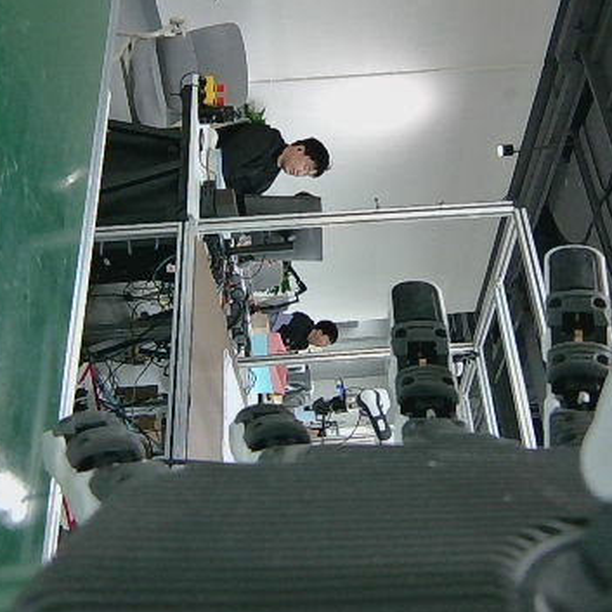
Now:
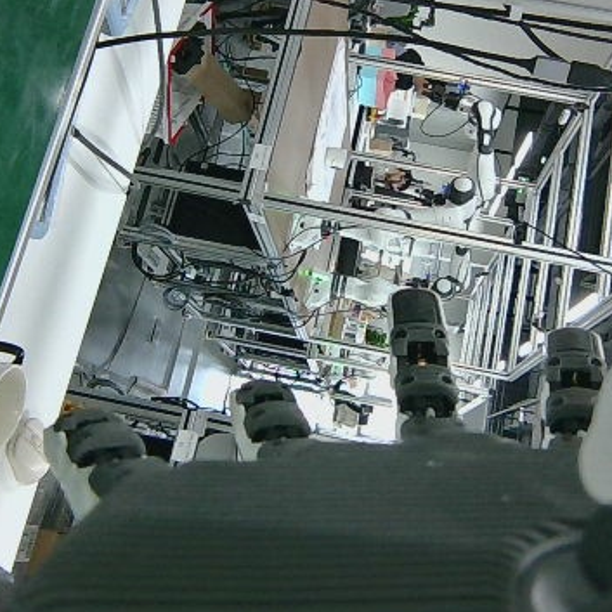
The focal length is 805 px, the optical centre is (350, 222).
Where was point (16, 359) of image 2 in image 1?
out of view
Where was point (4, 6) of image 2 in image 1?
out of view
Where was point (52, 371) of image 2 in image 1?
out of view
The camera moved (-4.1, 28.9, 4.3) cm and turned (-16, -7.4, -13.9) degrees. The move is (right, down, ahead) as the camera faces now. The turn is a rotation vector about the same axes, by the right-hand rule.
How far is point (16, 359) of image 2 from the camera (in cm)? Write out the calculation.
In image 1: out of view, so can't triangulate
Depth: about 84.8 cm
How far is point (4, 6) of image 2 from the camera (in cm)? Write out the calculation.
In image 1: out of view, so can't triangulate
Depth: about 29.7 cm
